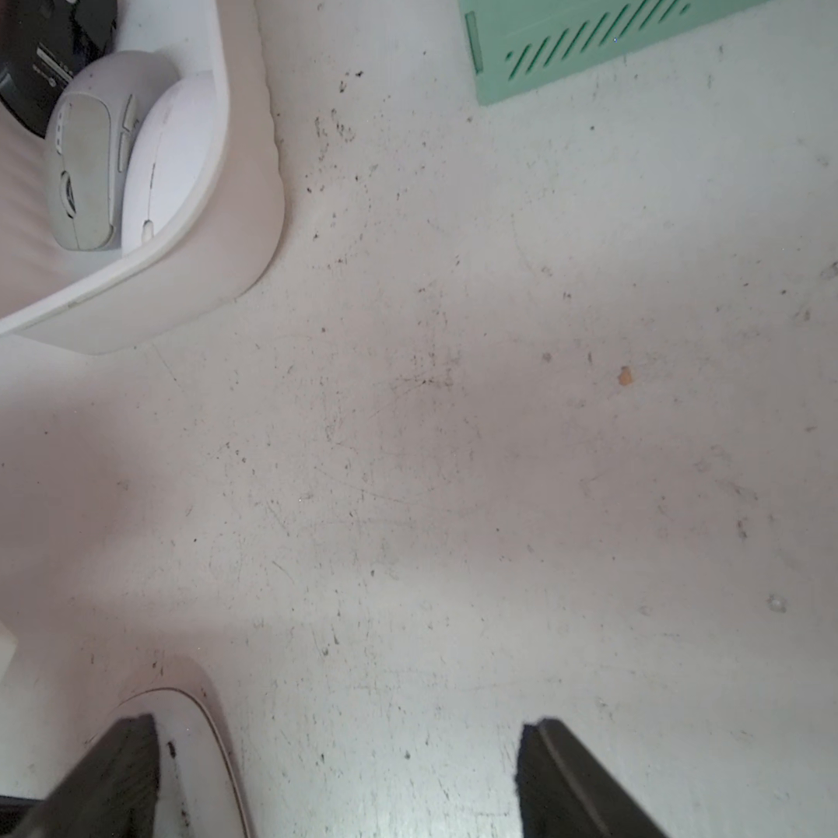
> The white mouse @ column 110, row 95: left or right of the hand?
Left
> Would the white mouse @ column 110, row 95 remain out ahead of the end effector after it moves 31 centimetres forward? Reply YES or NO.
NO
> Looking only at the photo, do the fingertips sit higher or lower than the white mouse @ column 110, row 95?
Lower
